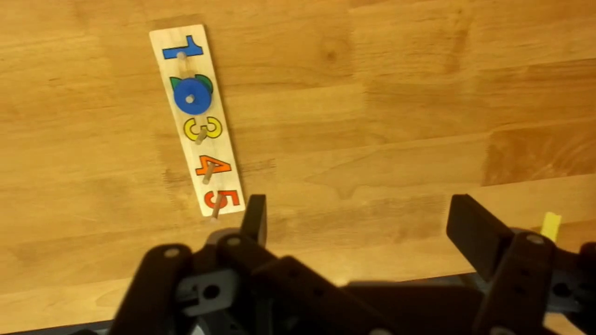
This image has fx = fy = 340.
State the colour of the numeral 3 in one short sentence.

The numeral 3 is yellow.

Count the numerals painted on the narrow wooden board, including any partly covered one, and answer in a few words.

Five numerals.

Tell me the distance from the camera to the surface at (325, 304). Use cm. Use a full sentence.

The surface at (325, 304) sits 7.9cm from the camera.

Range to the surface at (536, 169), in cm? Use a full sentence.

By my estimate, the surface at (536, 169) is 43.6cm from the camera.

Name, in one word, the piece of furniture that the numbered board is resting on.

Table

